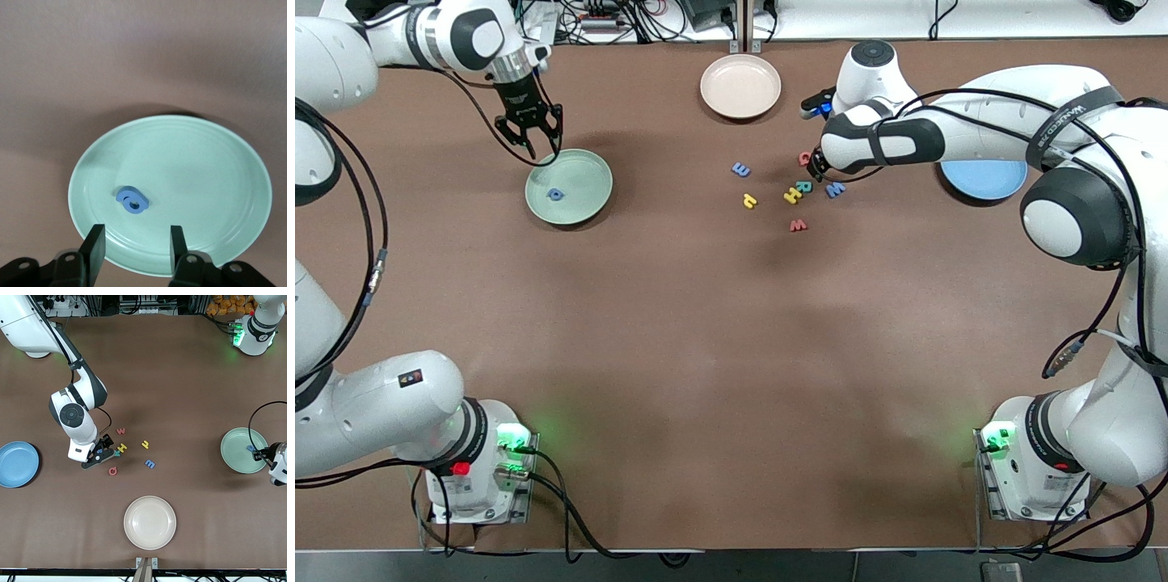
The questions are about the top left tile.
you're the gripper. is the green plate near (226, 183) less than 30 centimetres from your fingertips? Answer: Yes.
